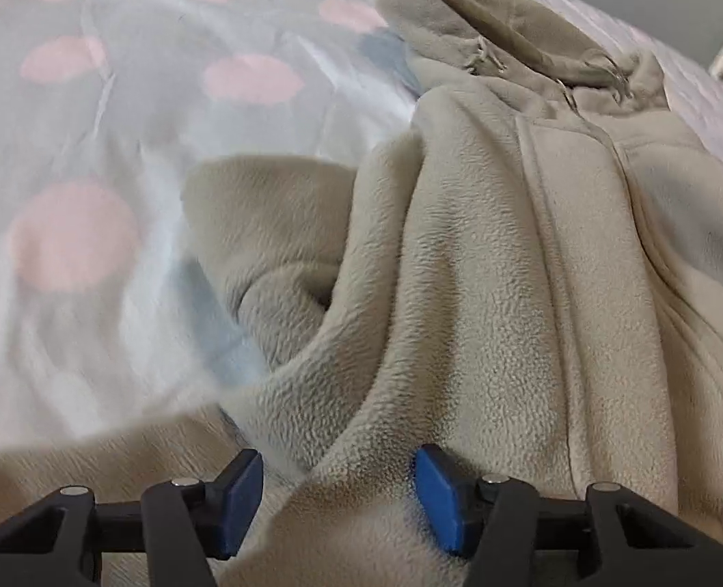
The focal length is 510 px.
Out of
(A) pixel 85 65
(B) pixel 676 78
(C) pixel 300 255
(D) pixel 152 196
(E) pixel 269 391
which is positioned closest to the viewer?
(E) pixel 269 391

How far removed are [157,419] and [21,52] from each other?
362 mm

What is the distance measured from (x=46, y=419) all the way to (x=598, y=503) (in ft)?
0.655

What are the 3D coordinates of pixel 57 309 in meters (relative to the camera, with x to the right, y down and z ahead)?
(-0.141, 0.005, 0.207)

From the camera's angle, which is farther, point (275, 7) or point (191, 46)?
point (275, 7)

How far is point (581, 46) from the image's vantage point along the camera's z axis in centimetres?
42.9

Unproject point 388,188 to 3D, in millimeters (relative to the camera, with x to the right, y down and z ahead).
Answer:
(11, -41, 195)

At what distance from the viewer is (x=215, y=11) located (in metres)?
0.409

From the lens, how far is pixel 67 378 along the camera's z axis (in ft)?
0.624

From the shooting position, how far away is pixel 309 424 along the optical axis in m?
0.150

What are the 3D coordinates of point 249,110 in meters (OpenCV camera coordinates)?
(-0.075, -0.126, 0.326)

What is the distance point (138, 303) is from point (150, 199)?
0.228 ft

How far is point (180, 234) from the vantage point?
0.249 metres

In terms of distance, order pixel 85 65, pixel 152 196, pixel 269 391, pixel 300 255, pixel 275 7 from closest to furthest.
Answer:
pixel 269 391
pixel 300 255
pixel 152 196
pixel 85 65
pixel 275 7

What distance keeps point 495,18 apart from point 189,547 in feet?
1.383

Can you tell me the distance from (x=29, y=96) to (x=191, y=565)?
36.2cm

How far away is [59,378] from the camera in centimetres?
18.9

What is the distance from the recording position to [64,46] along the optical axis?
1.106 feet

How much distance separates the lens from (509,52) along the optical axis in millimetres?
382

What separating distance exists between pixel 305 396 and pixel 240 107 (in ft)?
0.807

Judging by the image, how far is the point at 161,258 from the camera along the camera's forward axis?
0.238m

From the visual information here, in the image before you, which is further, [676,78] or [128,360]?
[676,78]
